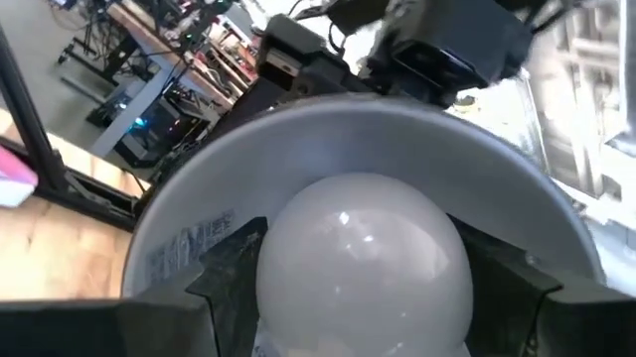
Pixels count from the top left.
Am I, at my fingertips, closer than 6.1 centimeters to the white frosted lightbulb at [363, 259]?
yes
